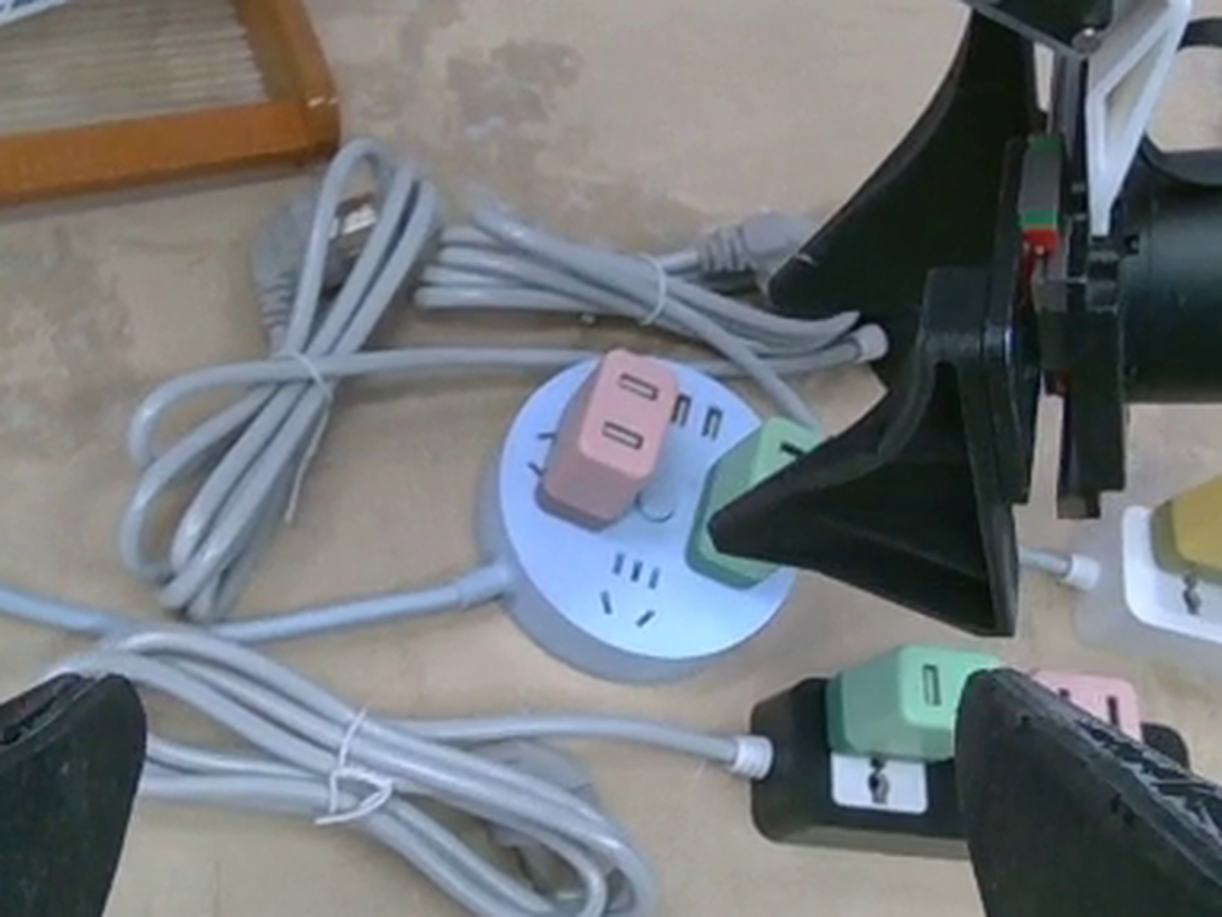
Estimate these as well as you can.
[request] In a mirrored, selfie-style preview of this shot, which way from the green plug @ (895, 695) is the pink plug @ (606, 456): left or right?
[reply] right
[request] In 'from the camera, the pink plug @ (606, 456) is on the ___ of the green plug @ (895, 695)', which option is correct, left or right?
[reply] left
